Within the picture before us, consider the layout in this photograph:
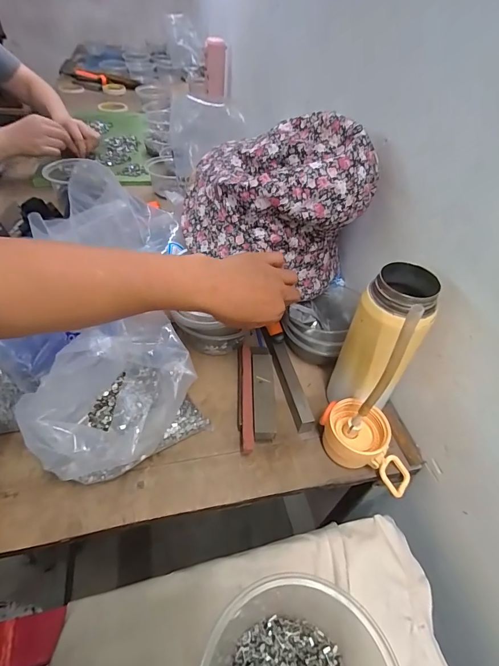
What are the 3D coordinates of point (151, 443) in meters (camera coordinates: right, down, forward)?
(-0.102, 0.115, 0.370)

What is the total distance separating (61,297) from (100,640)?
0.949 ft

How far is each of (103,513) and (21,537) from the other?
0.070 m

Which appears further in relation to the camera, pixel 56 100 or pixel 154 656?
pixel 56 100

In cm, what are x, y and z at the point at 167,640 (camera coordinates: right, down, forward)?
(-7.0, 26.0, 30.1)

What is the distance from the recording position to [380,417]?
38.8cm

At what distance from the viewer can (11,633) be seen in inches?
11.94

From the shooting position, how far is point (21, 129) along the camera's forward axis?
30.12 inches

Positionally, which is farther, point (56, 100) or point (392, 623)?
point (56, 100)

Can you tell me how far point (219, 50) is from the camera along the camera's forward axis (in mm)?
1125

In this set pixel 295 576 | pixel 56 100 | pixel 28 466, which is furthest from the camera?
pixel 56 100

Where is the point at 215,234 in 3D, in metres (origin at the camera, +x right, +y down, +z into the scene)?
(-0.042, -0.119, 0.429)

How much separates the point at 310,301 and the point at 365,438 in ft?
0.630

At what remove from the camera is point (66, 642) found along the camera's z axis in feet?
0.982

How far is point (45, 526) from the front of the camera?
1.087 ft

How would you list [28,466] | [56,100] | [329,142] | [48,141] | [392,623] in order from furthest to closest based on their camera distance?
1. [56,100]
2. [48,141]
3. [329,142]
4. [28,466]
5. [392,623]

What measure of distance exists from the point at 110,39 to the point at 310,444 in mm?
2488

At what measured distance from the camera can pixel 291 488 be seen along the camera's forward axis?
1.232 feet

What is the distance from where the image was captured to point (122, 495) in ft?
1.167

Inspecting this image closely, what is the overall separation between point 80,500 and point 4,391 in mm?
157

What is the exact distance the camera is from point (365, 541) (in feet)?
1.205

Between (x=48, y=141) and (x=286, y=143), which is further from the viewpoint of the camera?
(x=48, y=141)

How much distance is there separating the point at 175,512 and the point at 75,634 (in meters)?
0.120
